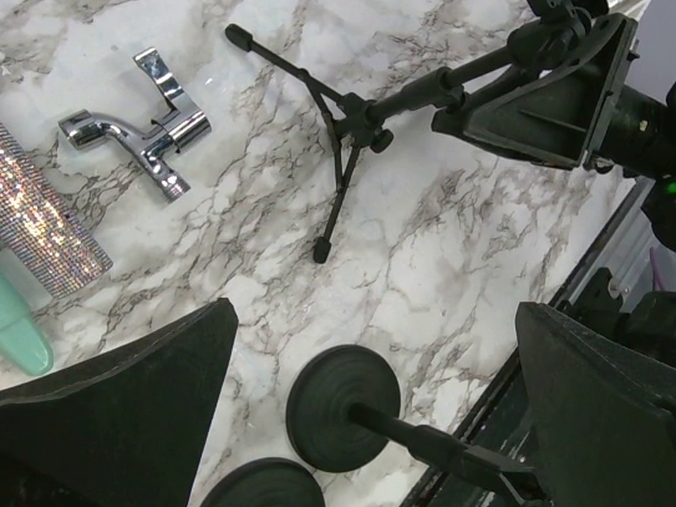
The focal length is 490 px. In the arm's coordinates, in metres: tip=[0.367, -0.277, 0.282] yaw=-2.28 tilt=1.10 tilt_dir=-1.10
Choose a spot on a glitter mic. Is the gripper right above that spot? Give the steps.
Glitter mic: at (37, 226)
Going straight down, the gripper lands at: (182, 306)
Gap right in the image ≈ -0.090 m
Gap up in the image ≈ 0.048 m
Image right, in the arm's axes = (cos(yaw), sin(yaw)) = (cos(-2.28), sin(-2.28)) = (-0.651, -0.759)
Image up, in the arm's axes = (-sin(yaw), cos(yaw)) = (0.759, -0.651)
Move = gap right × image right + gap up × image up = -0.090 × (-0.651, -0.759) + 0.048 × (0.759, -0.651) = (0.095, 0.037) m
Target = tip + move = (0.367, -0.277) + (0.095, 0.037) = (0.462, -0.240) m
Distance to move = √(0.095² + 0.037²) = 0.102 m
Lined up (within 0.02 m)? 0.102 ≥ 0.02, so no
